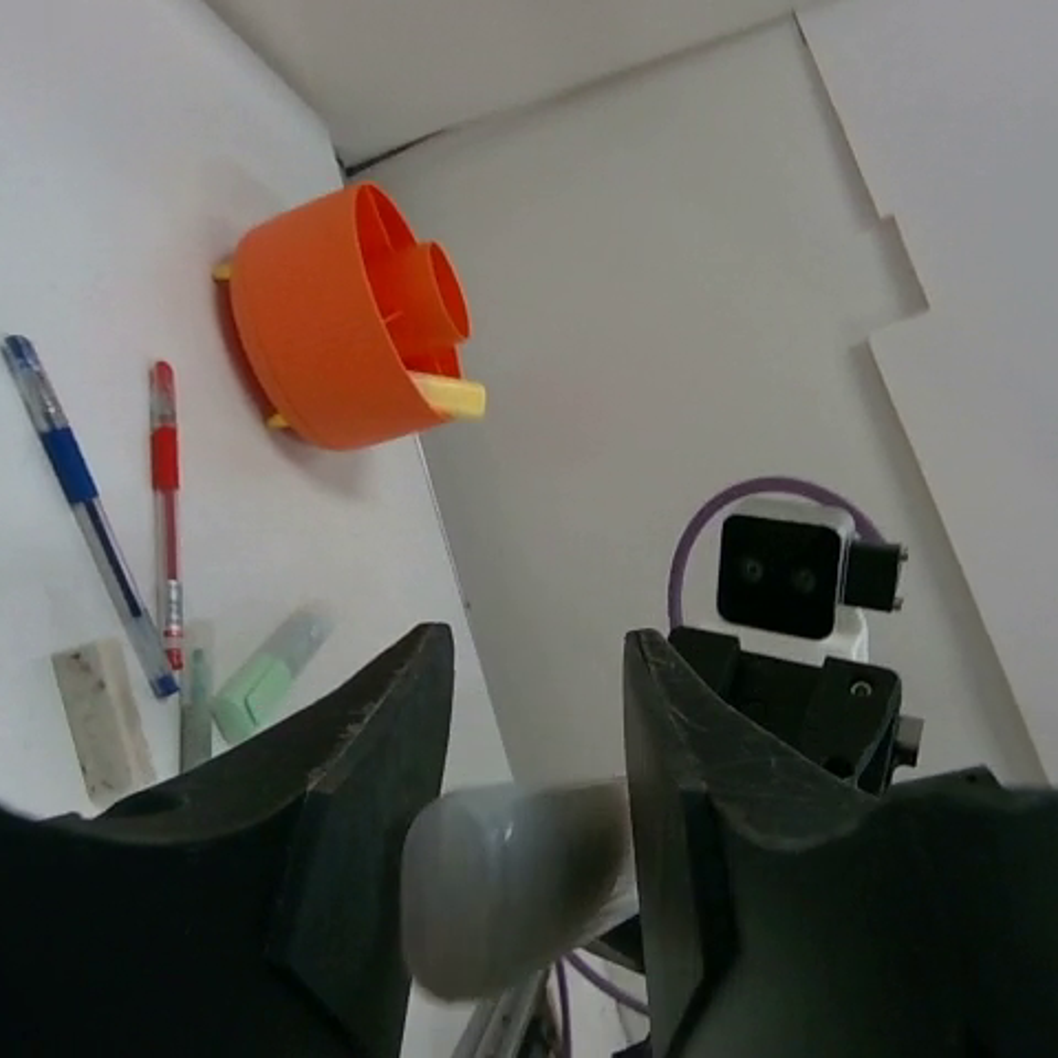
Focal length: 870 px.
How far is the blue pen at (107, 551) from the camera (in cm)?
33.1
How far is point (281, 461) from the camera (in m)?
0.503
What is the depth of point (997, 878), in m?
0.032
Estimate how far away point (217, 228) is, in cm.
50.8
